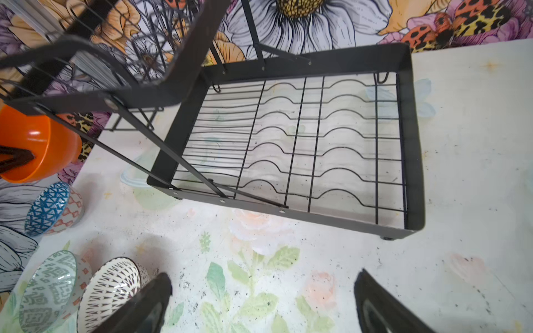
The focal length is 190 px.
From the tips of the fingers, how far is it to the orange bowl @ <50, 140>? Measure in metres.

About 0.318 m straight-line.

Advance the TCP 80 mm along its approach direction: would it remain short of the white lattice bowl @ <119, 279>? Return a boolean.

true

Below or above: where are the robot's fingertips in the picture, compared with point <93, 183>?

In the picture, the robot's fingertips are below point <93, 183>.

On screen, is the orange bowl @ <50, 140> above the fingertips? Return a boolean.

True.

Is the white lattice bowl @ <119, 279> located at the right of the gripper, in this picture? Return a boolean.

false

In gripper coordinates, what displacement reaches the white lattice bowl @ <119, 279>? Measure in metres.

Move 0.244 m to the left, 0.208 m down and 0.155 m forward.

